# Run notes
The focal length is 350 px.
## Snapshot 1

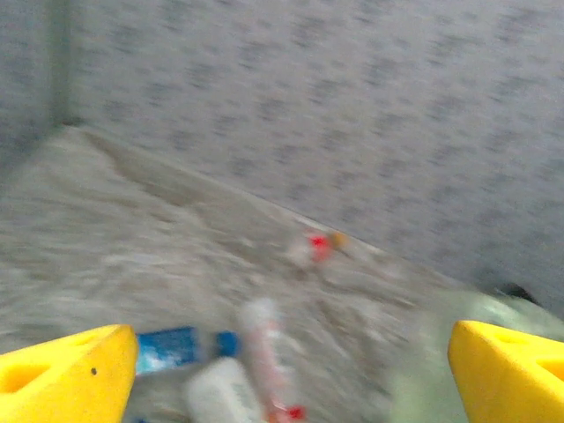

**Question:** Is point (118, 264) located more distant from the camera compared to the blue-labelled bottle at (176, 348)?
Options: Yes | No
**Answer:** Yes

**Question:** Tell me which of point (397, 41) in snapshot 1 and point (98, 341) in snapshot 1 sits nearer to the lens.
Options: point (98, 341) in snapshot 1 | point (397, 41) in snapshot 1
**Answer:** point (98, 341) in snapshot 1

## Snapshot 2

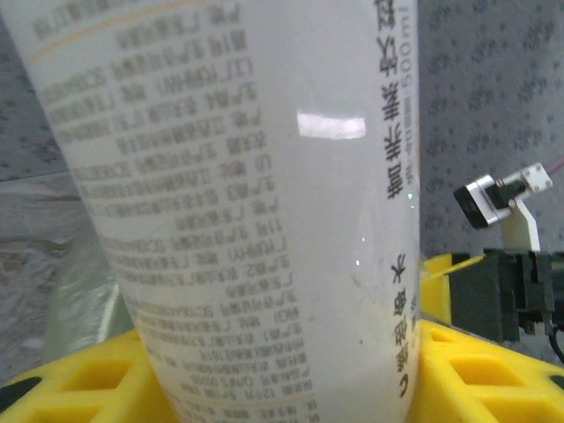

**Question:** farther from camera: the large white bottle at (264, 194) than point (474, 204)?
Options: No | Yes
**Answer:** No

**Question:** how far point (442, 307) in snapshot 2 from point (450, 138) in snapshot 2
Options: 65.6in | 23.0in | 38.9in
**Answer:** 23.0in

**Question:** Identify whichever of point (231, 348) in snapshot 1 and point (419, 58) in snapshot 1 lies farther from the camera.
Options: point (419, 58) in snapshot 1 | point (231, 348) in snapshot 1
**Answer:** point (419, 58) in snapshot 1

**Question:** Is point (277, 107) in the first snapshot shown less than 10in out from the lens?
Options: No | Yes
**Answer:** No

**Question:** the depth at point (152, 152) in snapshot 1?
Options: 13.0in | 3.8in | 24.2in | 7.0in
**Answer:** 24.2in

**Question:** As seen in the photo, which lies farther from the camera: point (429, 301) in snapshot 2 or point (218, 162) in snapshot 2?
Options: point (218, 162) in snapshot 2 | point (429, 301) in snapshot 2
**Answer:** point (429, 301) in snapshot 2

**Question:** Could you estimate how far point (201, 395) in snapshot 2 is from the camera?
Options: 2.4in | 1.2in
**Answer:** 2.4in

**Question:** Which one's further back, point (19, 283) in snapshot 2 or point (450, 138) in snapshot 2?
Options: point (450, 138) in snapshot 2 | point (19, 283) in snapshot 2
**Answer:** point (450, 138) in snapshot 2

